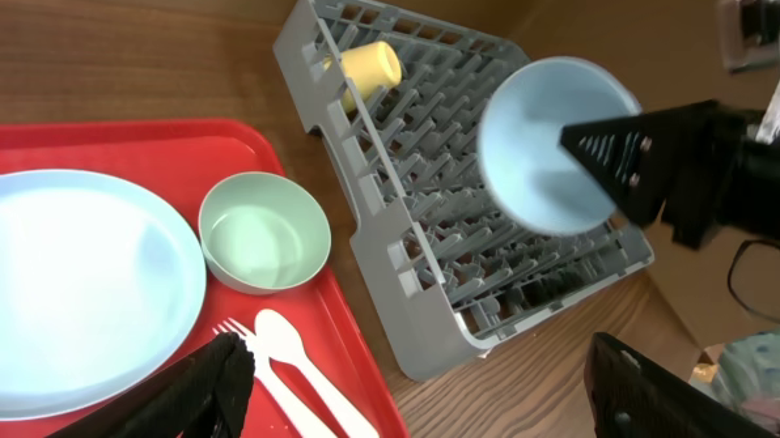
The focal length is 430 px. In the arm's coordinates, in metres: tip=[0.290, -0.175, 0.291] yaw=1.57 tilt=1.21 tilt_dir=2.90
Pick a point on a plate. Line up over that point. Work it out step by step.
Plate: pixel (102, 272)
Spot straight below the gripper: below the image
Gap right in the image ~ -0.103 m
Gap up in the image ~ 0.130 m
Image right, in the arm's axes = (cos(yaw), sin(yaw)) = (cos(1.57), sin(1.57)) = (0.001, 1.000)
Image up, in the arm's axes = (-sin(yaw), cos(yaw)) = (-1.000, 0.001)
Move = gap right * image right + gap up * image up = -0.103 * (0.001, 1.000) + 0.130 * (-1.000, 0.001) = (-0.130, -0.103) m
Target = tip + move = (0.290, -0.175) + (-0.130, -0.103) = (0.160, -0.278) m
Length of the move = sqrt((-0.130)**2 + (-0.103)**2) = 0.166 m
Lined up before the move (within 0.02 m)? 0.166 >= 0.02, so no
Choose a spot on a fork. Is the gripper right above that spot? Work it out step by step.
Fork: pixel (268, 379)
Spot straight below the gripper: below the image
Gap right in the image ~ 0.042 m
Gap up in the image ~ 0.073 m
Image right, in the arm's axes = (cos(yaw), sin(yaw)) = (cos(1.57), sin(1.57)) = (0.001, 1.000)
Image up, in the arm's axes = (-sin(yaw), cos(yaw)) = (-1.000, 0.001)
Move = gap right * image right + gap up * image up = 0.042 * (0.001, 1.000) + 0.073 * (-1.000, 0.001) = (-0.073, 0.042) m
Target = tip + move = (0.290, -0.175) + (-0.073, 0.042) = (0.217, -0.133) m
Length of the move = sqrt((-0.073)**2 + 0.042**2) = 0.084 m
Lined up (within 0.02 m)? 0.084 >= 0.02, so no
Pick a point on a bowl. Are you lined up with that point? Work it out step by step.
Bowl: pixel (263, 222)
Spot straight below the gripper: below the image
Gap right in the image ~ 0.003 m
Gap up in the image ~ 0.221 m
Image right, in the arm's axes = (cos(yaw), sin(yaw)) = (cos(1.57), sin(1.57)) = (0.001, 1.000)
Image up, in the arm's axes = (-sin(yaw), cos(yaw)) = (-1.000, 0.001)
Move = gap right * image right + gap up * image up = 0.003 * (0.001, 1.000) + 0.221 * (-1.000, 0.001) = (-0.221, 0.003) m
Target = tip + move = (0.290, -0.175) + (-0.221, 0.003) = (0.069, -0.172) m
Length of the move = sqrt((-0.221)**2 + 0.003**2) = 0.221 m
Lined up (within 0.02 m)? 0.221 >= 0.02, so no
